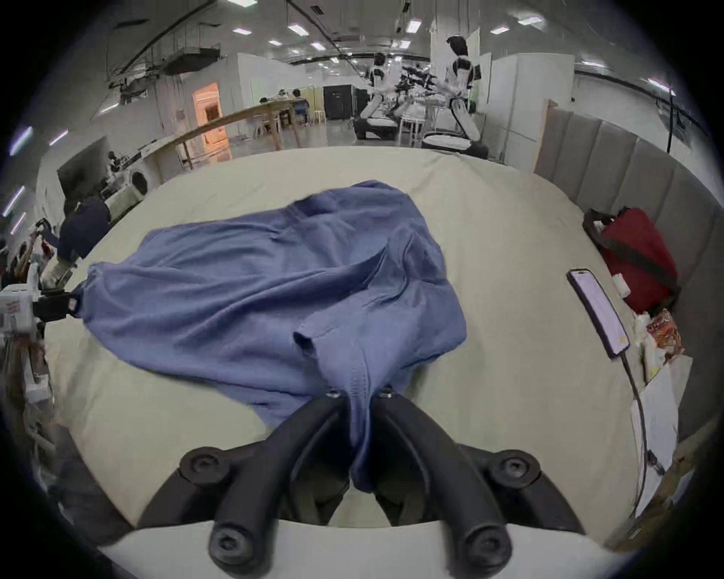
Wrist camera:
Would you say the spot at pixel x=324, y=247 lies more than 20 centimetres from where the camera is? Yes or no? yes
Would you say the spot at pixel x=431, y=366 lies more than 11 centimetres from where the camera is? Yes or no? yes
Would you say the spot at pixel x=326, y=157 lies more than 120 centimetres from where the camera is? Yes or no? no
